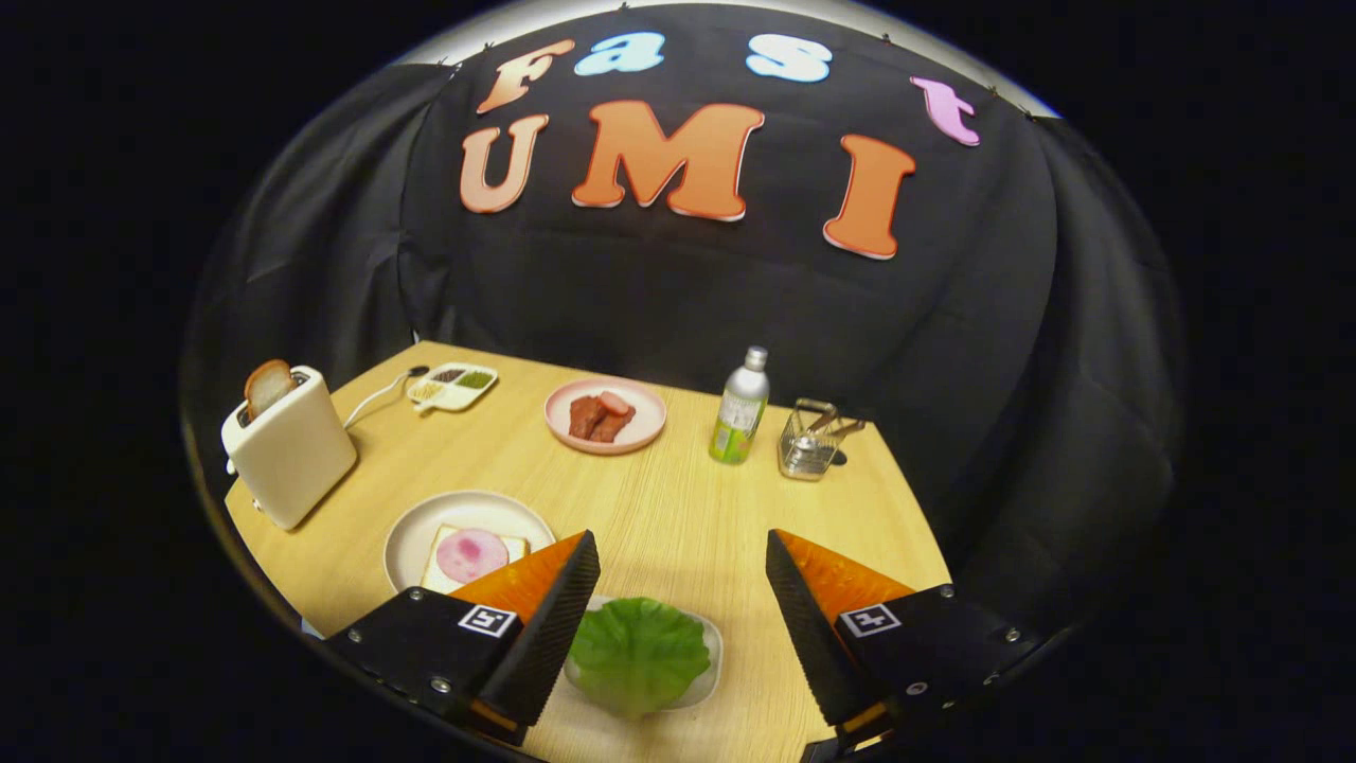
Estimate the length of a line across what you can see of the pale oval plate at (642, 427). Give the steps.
Real span ≈ 20.2 cm
Opposite edges: (546, 415), (665, 415)
Span in pixels = 665 - 546 = 119 px
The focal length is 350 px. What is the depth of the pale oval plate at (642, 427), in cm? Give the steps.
Distance from the camera = focal length · real span / span in pixels = 350 · 20.2 / 119 = 59.4 cm
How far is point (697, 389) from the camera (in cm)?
79.6
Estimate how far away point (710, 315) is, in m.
0.696
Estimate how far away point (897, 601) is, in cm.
6.6
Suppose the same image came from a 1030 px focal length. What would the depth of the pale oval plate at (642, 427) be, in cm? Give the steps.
Distance from the camera = focal length · real span / span in pixels = 1030 · 20.2 / 119 = 174.8 cm
